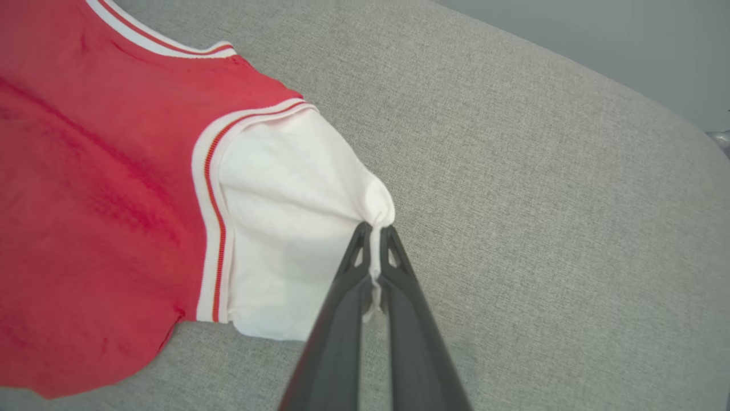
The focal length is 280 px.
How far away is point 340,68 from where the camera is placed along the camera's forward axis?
0.196m

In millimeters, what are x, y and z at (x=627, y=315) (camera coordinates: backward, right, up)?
(-183, 179, -75)

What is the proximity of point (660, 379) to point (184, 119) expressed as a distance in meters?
0.355

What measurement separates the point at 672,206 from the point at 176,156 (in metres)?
0.351

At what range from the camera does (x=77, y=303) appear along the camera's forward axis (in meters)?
0.151

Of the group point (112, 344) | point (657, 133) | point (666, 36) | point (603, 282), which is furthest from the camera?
point (666, 36)

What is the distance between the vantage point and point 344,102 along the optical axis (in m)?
0.191

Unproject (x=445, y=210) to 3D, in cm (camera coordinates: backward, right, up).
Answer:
(-18.2, 5.4, -0.4)

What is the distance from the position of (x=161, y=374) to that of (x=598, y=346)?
0.270 meters

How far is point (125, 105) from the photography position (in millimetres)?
169

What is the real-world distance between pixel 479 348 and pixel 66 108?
29.8 cm

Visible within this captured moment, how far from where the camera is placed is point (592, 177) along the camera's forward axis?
19.9cm

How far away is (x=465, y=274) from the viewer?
0.176 m

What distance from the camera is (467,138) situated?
0.638 ft

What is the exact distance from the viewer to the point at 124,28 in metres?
0.186

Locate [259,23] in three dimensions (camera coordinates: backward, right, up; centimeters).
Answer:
(-19.7, -7.3, 12.9)

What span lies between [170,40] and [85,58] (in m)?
0.056

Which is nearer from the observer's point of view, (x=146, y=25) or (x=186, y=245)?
(x=186, y=245)

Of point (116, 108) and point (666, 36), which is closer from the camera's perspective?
point (116, 108)

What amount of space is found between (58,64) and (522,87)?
1.067 feet

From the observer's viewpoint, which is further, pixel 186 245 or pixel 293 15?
pixel 293 15

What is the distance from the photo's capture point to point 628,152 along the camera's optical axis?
8.19 inches

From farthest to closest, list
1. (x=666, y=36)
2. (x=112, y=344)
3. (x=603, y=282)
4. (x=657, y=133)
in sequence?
(x=666, y=36) > (x=657, y=133) > (x=603, y=282) > (x=112, y=344)
